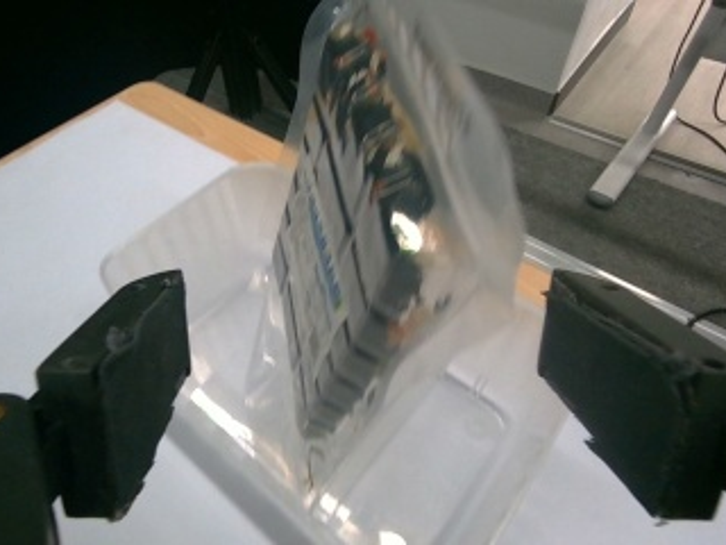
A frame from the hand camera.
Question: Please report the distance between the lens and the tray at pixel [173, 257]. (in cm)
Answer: approx. 30.4 centimeters

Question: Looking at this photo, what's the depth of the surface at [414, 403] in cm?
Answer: approx. 31.5 centimeters

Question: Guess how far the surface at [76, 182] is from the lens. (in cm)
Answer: approx. 43.2 centimeters

